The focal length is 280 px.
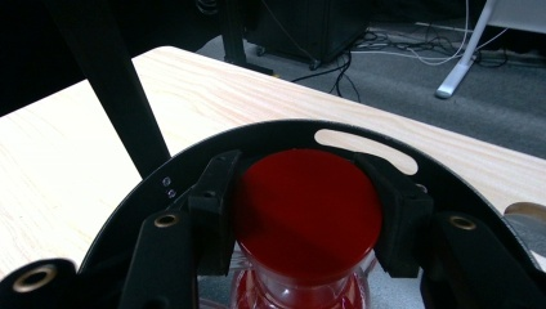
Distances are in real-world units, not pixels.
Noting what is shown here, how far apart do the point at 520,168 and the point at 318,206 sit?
26.8 cm

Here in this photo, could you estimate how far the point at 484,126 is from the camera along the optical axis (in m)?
1.249

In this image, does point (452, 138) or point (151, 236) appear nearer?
point (151, 236)

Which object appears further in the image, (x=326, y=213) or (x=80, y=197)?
(x=80, y=197)

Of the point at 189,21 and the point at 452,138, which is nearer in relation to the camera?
the point at 452,138

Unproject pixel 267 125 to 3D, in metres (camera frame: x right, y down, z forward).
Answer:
(-0.005, -0.025, 0.247)

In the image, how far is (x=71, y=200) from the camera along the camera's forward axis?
24.9cm

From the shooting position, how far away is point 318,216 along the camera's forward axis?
0.077 m

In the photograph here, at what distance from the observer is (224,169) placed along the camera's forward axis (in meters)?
0.087

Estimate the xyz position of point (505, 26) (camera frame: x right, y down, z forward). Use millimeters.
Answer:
(1161, -638, 1387)

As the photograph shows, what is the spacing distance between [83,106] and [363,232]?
0.405 m

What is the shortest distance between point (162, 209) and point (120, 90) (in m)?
0.105

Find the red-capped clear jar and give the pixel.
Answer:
(305, 213)

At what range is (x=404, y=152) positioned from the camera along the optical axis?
0.221m

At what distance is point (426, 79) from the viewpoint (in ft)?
5.127

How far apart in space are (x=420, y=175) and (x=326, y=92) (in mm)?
1365

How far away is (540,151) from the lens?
1.127 metres

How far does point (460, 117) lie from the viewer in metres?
1.302
